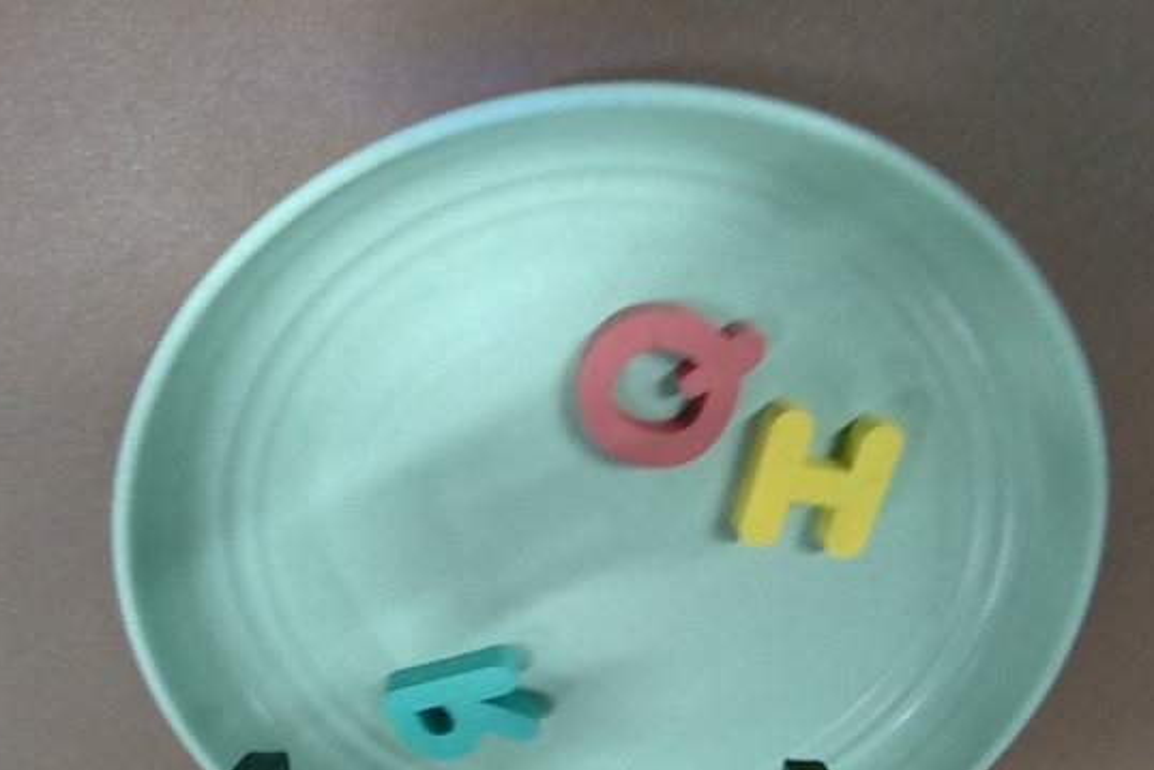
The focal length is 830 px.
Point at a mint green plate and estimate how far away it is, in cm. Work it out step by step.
Location: (324, 348)
Endpoints: (120, 590), (1101, 426)
Apparent size = √((1101 - 120)² + (590 - 426)²) = 995 px
True size ≈ 19.2 cm
Distance from the camera = focal length · true size / apparent size = 830 · 19.2 / 995 = 16.0 cm
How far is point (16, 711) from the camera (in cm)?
20.6
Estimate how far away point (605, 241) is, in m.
0.160
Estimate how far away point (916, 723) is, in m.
0.205
